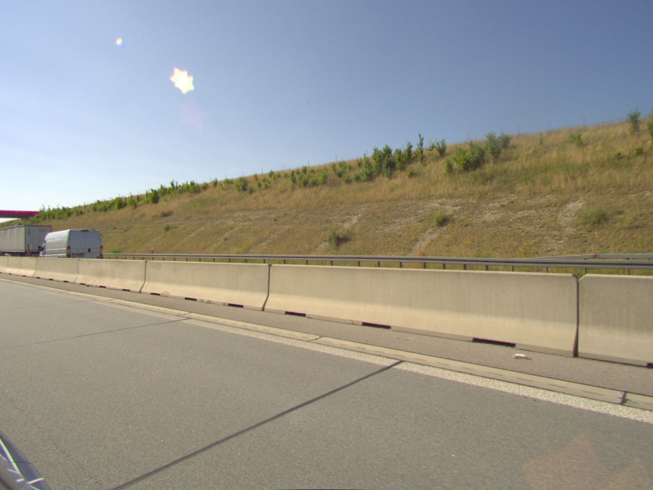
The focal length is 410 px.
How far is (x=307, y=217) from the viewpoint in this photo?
4135cm

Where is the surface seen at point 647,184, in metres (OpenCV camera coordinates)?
(18.81, -3.44, 23.96)

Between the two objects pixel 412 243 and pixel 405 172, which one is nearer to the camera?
pixel 412 243

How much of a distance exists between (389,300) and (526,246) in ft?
62.6

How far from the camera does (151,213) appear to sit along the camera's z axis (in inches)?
2936

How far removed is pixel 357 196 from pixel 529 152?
614 inches

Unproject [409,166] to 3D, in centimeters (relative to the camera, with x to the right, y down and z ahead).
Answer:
(869, -803, 4271)

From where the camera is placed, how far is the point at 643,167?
25637 mm

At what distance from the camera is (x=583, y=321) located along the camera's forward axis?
520 cm

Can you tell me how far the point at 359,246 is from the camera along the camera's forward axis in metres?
31.1

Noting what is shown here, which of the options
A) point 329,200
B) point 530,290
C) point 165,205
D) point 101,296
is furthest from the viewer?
point 165,205

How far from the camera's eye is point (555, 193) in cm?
2706

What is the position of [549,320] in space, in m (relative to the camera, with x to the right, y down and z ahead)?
(2.96, 0.97, 5.43)

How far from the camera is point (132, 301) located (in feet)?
37.7

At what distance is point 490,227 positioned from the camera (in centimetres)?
2637

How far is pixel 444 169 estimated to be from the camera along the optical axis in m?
37.5

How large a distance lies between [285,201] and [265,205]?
3430 mm

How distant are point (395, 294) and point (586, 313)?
278cm

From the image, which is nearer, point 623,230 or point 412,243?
point 623,230

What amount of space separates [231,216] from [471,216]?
32.7 m

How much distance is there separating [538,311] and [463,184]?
29.4m

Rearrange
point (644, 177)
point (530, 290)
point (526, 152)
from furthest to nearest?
point (526, 152), point (644, 177), point (530, 290)

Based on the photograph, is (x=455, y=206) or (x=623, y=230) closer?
(x=623, y=230)
